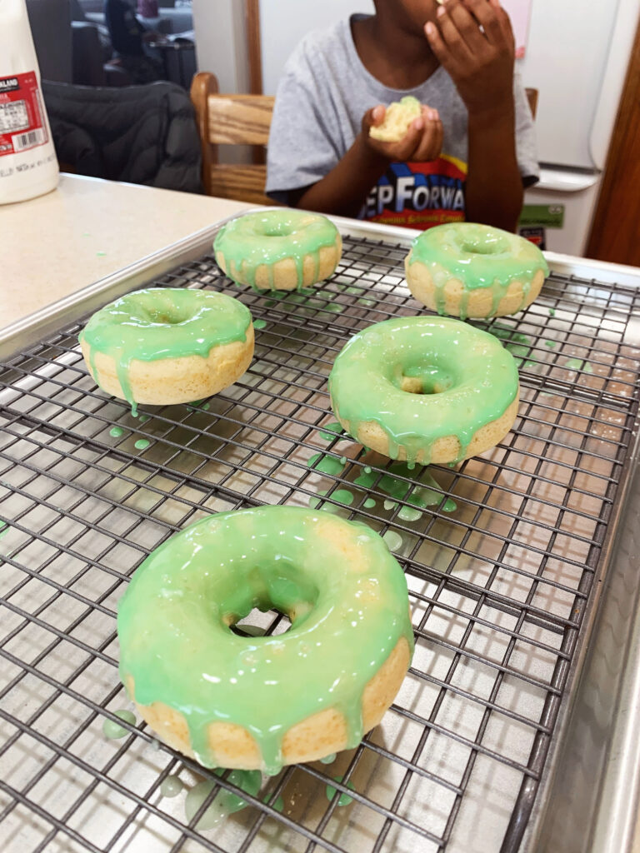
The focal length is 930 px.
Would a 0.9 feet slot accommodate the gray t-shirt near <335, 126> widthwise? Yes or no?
No

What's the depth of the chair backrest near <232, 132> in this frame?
About 4.5 feet

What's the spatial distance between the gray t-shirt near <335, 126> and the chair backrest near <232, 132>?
About 0.7 feet

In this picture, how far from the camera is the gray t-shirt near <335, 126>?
About 4.0 feet

